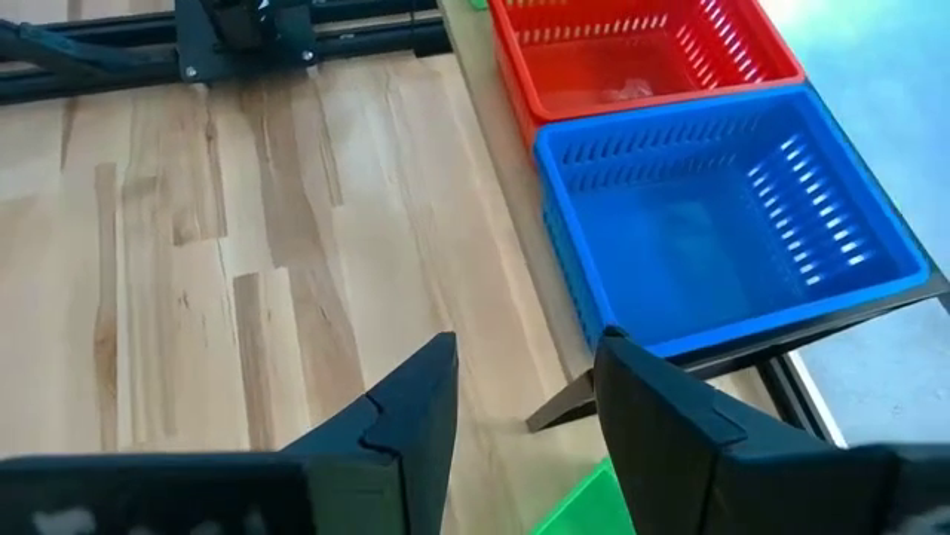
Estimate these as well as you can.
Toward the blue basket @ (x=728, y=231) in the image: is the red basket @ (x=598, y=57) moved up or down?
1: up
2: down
2
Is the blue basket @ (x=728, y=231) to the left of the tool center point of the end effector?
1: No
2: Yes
1
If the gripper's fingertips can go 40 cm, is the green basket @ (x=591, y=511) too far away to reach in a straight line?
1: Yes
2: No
2
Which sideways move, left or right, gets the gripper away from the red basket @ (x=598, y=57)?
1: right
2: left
2
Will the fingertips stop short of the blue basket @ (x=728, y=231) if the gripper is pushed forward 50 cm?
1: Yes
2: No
2
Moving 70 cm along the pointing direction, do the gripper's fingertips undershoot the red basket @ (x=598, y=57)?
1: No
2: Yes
1
